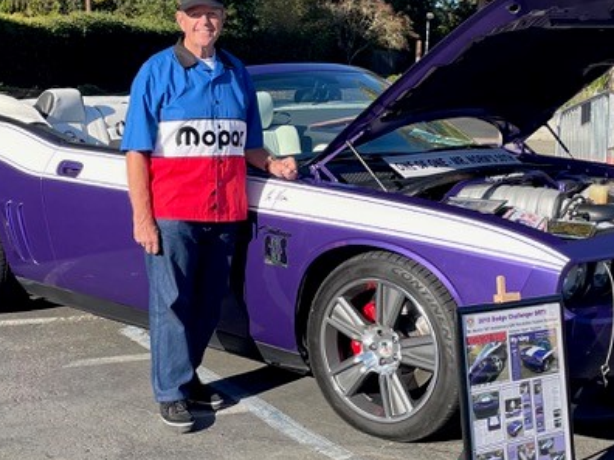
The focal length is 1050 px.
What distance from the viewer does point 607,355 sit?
152 inches

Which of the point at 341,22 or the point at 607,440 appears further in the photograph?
the point at 341,22

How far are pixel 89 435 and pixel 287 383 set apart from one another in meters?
1.09

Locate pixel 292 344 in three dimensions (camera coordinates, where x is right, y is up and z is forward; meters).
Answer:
(-0.06, -0.50, 4.58)

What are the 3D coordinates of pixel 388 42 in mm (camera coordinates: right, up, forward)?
(3361, 7744, 43258)

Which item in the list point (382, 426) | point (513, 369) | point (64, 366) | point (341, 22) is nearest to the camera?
point (513, 369)

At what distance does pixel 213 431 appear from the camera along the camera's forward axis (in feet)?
14.8

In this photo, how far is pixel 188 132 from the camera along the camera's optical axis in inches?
172

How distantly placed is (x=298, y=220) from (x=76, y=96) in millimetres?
2468

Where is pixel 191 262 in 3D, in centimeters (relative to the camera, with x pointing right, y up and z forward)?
(-49, -14, 447)

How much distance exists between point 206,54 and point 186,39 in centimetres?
11

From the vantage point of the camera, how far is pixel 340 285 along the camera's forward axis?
4298mm

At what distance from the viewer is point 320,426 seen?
4520mm

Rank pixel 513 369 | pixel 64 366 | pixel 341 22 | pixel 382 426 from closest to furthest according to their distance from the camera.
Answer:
pixel 513 369 < pixel 382 426 < pixel 64 366 < pixel 341 22

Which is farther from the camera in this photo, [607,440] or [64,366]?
[64,366]

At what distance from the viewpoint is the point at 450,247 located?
3.97 metres

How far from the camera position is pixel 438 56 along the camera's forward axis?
14.4 ft

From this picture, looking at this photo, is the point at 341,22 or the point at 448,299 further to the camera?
the point at 341,22

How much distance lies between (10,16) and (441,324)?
27.9m

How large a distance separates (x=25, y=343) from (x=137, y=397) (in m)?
1.16

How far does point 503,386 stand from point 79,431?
1913mm

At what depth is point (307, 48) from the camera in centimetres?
4109

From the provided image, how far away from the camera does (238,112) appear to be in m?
4.50
